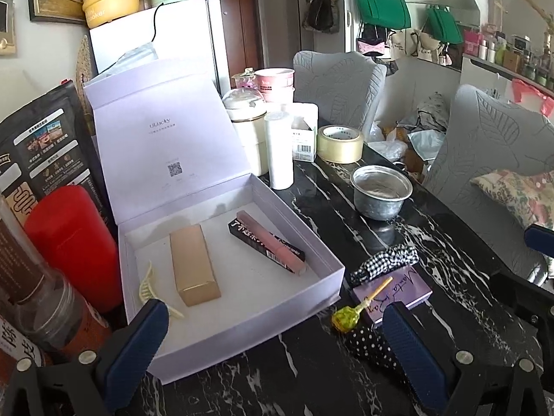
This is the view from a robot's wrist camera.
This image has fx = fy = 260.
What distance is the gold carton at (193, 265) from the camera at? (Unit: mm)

Roughly 290 mm from the viewpoint.

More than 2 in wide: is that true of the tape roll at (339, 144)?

Yes

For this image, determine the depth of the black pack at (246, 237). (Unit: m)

Somewhere near 0.350 m.

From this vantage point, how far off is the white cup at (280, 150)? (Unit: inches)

Its depth is about 16.3 in.

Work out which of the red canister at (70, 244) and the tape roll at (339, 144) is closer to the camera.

I'd say the red canister.

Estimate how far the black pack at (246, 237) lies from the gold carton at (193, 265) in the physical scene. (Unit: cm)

About 8.8 cm, straight-line.

